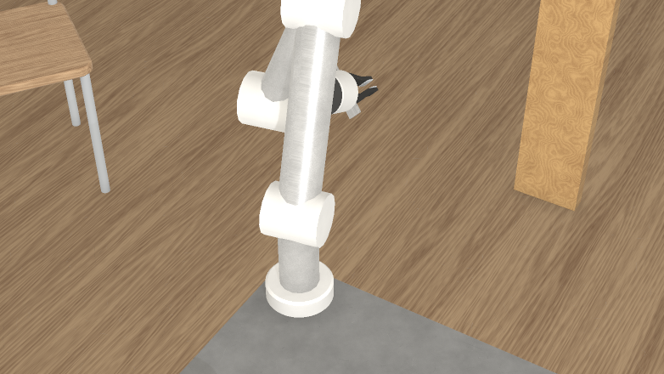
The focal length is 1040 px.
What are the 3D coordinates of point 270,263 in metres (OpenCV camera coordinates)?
(-0.175, 0.218, 2.958)

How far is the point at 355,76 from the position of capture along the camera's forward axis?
70.57 inches

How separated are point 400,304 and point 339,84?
4.096 ft

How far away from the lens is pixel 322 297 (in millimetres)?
1642

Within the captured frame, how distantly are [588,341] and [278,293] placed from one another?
1347 millimetres

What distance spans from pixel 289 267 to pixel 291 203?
0.122 meters

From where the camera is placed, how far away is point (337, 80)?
170.2cm

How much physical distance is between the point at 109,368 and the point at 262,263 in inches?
21.15

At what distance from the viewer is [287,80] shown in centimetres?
153.7

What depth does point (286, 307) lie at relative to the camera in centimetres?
163.7

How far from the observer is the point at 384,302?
1.678 meters

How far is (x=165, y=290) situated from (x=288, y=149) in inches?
57.17

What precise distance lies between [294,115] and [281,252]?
230 mm

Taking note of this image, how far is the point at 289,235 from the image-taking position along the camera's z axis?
61.31 inches

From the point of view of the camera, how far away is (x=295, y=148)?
1515 mm

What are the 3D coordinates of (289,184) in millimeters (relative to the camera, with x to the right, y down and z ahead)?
(-62, -3, 1536)

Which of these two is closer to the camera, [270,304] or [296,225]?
[296,225]

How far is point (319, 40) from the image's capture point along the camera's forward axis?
1.457 m

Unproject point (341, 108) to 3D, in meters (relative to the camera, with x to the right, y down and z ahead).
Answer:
(0.016, -0.130, 1.723)
